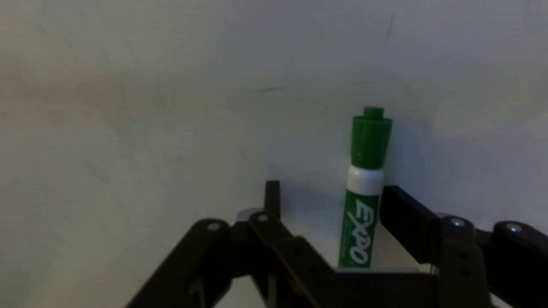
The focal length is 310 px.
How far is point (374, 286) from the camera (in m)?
0.09
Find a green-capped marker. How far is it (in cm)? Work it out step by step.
Position in the image: (364, 184)
Edge pixels: (347, 185), (381, 189)
Size in the image = sqrt((381 - 347)^2 + (189 - 185)^2) = 34 px
True size ≈ 1.6 cm
Distance = focal length * true size / size in the image = 310 * 1.6 / 34 = 14.6 cm
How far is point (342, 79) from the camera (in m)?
0.15
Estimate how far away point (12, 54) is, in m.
0.16
